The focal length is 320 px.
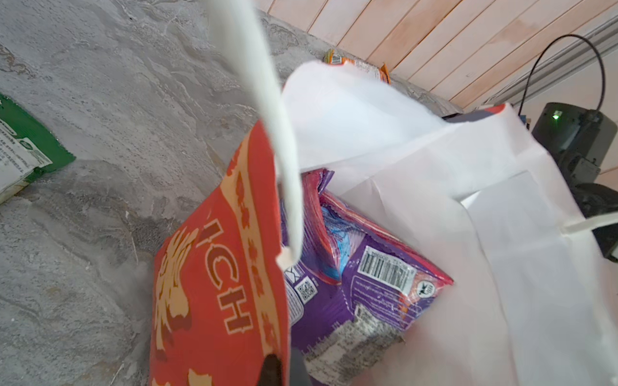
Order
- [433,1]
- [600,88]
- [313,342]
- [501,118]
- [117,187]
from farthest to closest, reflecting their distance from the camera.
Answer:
[600,88] > [433,1] > [117,187] > [313,342] > [501,118]

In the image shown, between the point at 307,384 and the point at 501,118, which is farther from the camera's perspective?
the point at 501,118

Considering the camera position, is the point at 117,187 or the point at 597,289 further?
the point at 117,187

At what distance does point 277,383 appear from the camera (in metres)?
0.080

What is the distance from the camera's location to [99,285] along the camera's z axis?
26.5 centimetres

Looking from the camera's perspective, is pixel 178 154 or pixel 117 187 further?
pixel 178 154

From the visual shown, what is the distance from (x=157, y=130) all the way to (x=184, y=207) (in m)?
0.088

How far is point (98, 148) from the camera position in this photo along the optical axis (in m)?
0.302

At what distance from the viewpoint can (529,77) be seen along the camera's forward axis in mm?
719

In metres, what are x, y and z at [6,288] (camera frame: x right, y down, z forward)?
(-0.231, 0.068, 0.230)

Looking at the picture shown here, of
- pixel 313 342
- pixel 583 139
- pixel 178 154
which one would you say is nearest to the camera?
pixel 313 342

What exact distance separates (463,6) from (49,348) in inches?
27.46

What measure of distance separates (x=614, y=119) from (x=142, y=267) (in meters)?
0.798

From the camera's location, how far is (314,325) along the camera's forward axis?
0.667 feet

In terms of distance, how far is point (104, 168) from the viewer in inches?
11.77

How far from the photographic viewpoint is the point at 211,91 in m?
0.404

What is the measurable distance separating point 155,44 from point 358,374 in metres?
0.393

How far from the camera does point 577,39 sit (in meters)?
0.654

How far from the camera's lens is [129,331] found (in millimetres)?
266

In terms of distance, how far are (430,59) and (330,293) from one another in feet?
1.955

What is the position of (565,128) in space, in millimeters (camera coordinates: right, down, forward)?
(286, -68, 389)

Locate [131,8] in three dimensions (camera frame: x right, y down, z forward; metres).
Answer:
(-0.221, -0.213, 0.380)

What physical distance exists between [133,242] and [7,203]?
0.102 metres
